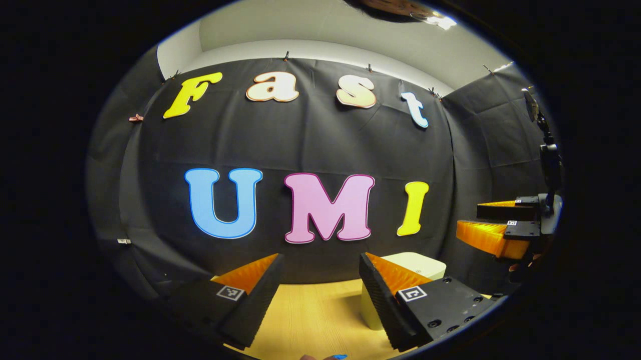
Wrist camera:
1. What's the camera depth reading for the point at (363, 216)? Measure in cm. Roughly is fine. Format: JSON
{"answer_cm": 62}
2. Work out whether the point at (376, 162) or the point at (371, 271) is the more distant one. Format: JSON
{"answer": "point at (376, 162)"}
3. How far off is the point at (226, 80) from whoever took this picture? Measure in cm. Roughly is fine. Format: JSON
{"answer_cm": 54}
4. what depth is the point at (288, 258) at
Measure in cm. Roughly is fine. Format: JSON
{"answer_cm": 58}
